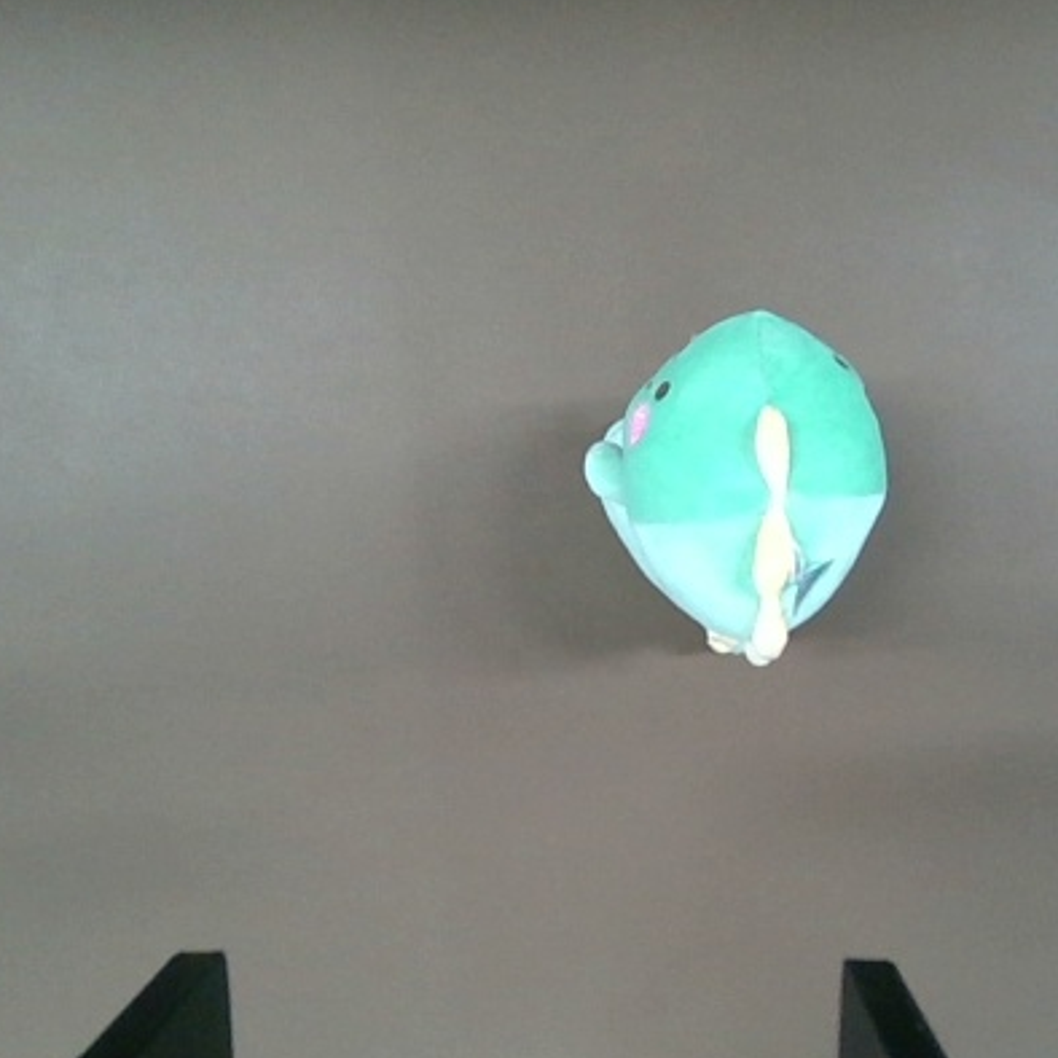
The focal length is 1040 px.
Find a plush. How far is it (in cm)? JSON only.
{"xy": [734, 479], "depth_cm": 37.5}
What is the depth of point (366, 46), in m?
0.52
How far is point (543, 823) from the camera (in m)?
0.57
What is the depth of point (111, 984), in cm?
59.1
